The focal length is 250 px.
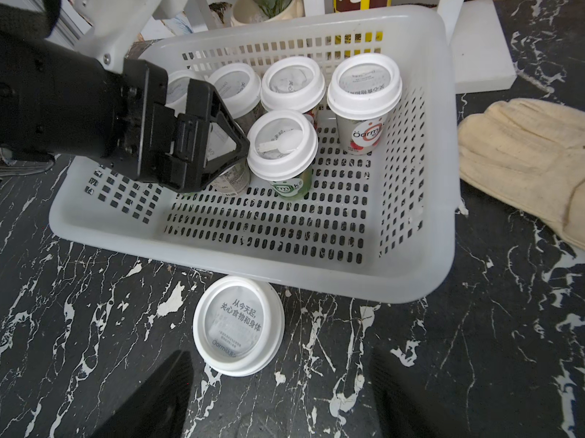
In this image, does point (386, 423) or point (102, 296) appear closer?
point (386, 423)

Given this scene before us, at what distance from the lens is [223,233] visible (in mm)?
299

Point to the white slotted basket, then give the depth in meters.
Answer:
[253, 261], 0.168 meters

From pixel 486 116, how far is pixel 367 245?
0.629 feet

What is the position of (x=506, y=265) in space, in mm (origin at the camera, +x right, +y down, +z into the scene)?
(195, 40, 235)

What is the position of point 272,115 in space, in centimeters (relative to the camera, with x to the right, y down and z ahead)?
(-2.1, -10.0, 25.6)

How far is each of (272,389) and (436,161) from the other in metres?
0.225

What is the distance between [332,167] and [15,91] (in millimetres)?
266

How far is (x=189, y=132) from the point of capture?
172mm

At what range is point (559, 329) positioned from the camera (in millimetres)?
210

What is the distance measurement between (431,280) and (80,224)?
0.296m

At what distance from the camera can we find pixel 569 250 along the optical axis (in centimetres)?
23.1

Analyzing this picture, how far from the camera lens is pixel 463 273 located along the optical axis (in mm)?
239

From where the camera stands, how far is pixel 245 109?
0.275 m

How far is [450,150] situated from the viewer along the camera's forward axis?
0.563 feet

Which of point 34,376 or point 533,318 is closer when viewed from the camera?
point 533,318

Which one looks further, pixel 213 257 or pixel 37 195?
pixel 37 195

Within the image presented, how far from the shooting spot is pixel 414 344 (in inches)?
8.77
